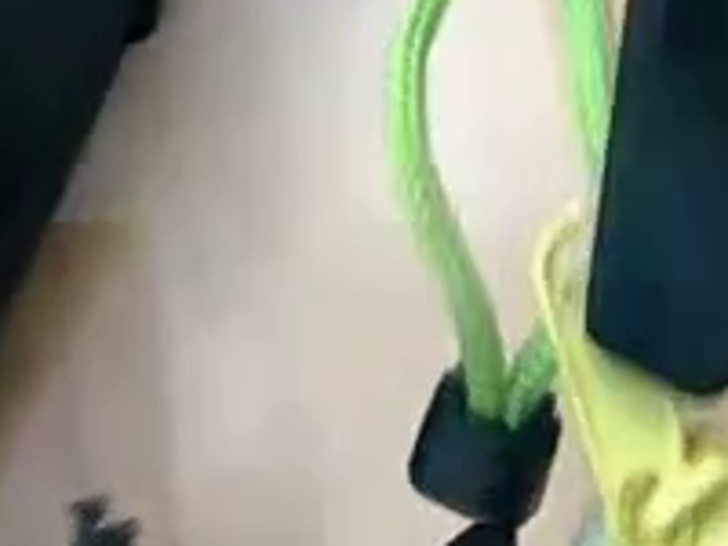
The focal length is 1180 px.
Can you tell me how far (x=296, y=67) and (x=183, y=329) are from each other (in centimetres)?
6.2

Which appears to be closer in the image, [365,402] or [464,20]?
[365,402]

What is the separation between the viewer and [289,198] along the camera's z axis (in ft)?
0.737

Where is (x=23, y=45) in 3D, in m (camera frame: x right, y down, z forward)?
(-0.049, -0.033, 0.189)

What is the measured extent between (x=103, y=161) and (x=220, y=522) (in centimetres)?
7.0

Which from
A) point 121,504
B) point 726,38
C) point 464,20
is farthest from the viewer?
point 464,20

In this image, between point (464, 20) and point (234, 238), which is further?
point (464, 20)

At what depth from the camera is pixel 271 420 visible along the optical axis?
20.2 centimetres

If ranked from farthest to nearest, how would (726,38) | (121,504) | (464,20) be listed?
(464,20)
(121,504)
(726,38)

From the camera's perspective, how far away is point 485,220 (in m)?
0.230

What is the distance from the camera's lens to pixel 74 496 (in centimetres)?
19.0

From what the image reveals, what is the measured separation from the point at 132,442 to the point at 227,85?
0.074 meters

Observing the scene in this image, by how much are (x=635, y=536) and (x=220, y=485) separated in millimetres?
110

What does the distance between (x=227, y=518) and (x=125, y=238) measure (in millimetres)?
53

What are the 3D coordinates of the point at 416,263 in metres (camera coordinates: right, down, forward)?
(0.010, -0.002, 0.222)

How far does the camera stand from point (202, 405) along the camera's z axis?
20.2cm

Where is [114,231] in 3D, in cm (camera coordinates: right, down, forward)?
(-4.2, -0.7, 21.4)

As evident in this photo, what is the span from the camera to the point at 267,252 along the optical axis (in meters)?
0.218

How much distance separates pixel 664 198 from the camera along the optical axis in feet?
0.288

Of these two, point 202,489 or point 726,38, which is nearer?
point 726,38

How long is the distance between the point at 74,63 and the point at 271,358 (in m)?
0.056

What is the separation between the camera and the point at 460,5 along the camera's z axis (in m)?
0.256

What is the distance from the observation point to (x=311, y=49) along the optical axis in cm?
24.2
